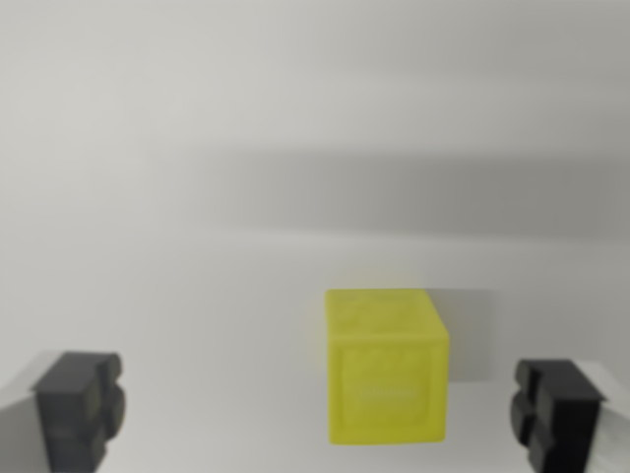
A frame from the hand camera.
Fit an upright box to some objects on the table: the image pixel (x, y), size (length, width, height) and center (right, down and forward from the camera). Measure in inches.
- yellow cube block: [388, 349], [2.2, 2.1, 2.1], [1.3, 2.4, 9.8] in

